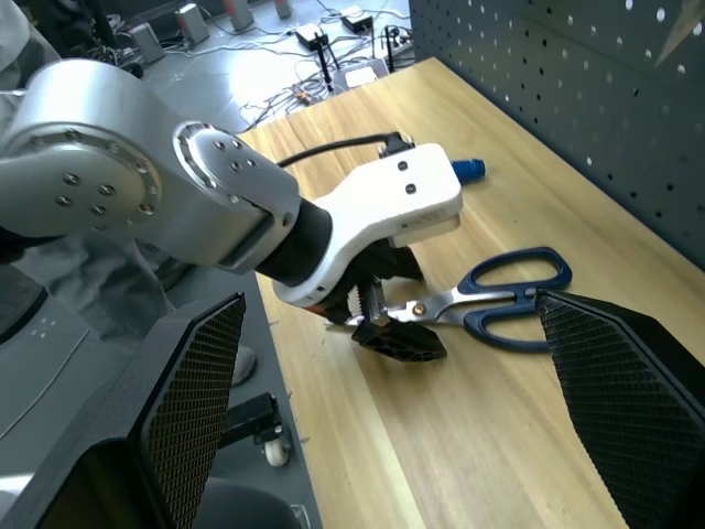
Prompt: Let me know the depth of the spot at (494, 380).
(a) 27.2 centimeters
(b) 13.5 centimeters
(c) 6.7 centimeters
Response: a

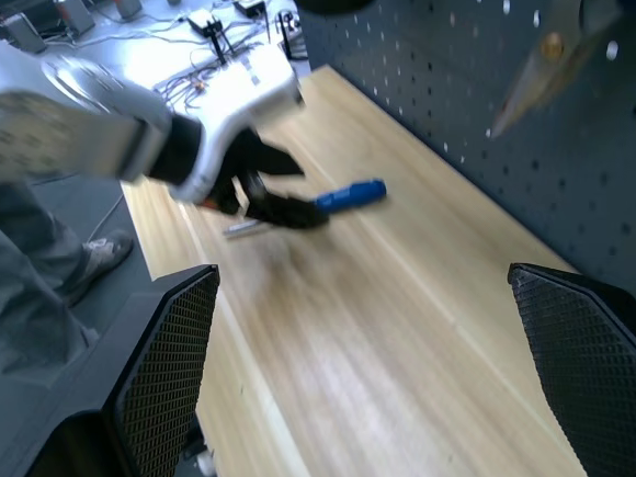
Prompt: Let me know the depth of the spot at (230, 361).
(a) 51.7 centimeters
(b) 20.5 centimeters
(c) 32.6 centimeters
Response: c

